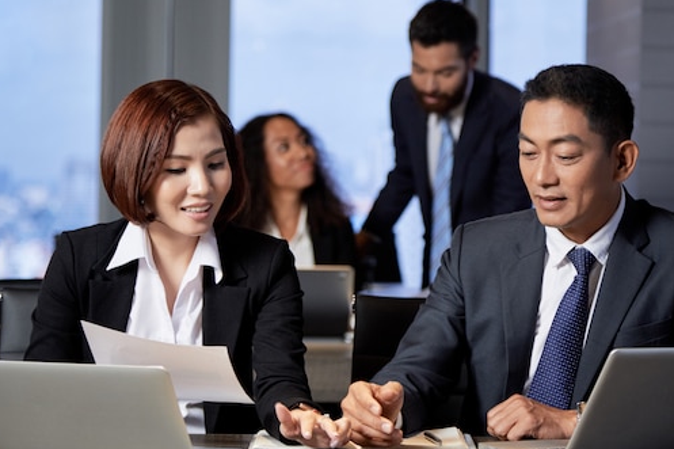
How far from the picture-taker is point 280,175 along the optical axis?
15.4 feet

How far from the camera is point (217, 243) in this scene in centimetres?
237

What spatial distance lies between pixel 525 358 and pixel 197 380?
71cm

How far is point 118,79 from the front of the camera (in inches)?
246

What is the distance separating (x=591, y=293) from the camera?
7.61 ft

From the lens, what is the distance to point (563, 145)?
2.30 m

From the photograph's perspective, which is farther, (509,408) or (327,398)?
(327,398)

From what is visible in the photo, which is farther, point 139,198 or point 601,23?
point 601,23

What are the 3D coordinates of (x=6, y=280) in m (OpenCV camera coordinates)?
(-0.79, 0.13, 2.92)

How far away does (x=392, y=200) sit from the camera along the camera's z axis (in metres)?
5.30

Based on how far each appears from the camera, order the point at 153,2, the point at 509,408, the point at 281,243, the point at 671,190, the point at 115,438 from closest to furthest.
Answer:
the point at 115,438 < the point at 509,408 < the point at 281,243 < the point at 671,190 < the point at 153,2

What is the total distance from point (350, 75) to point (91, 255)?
4433mm

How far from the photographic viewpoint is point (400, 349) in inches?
91.6

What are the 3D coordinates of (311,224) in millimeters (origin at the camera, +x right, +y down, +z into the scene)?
(-99, 0, 4676)

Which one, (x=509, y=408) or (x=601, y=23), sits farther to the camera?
(x=601, y=23)

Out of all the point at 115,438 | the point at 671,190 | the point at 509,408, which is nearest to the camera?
the point at 115,438

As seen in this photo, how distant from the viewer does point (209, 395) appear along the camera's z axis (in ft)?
6.38

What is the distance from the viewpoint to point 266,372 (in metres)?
2.21

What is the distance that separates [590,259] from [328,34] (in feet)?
14.6

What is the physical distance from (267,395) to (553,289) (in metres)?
0.62

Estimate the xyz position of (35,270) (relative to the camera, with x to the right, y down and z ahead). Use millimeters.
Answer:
(-1580, 242, 6417)

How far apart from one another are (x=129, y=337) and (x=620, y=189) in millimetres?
1025

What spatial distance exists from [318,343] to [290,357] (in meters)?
1.30
